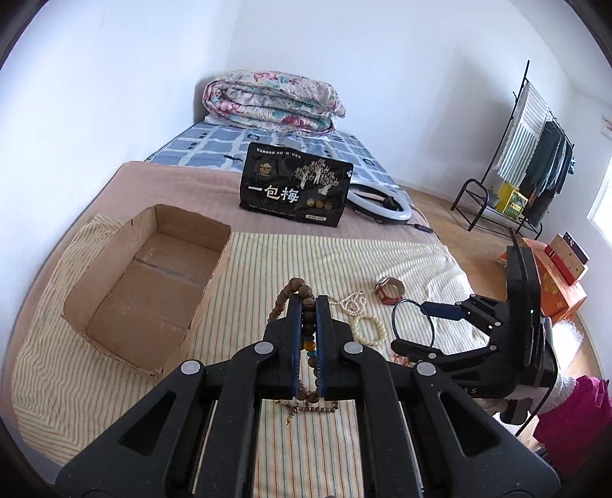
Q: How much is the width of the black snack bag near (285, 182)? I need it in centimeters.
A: 14.9 cm, roughly.
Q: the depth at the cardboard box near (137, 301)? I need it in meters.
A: That's 0.269 m.
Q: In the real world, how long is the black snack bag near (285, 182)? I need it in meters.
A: About 0.234 m, I think.
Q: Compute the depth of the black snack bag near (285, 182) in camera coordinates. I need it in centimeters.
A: That's 50.1 cm.
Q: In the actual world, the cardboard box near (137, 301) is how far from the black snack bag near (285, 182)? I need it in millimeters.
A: About 374 mm, straight-line.
